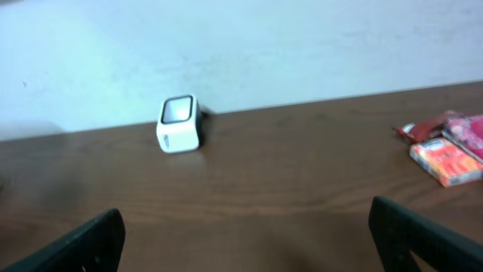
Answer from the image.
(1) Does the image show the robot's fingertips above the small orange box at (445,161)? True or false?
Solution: False
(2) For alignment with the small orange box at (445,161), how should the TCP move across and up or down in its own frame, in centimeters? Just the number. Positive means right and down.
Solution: 29.8, 11.0
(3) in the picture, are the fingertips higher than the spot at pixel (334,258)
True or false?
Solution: True
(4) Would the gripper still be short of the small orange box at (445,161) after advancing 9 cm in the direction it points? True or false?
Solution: True
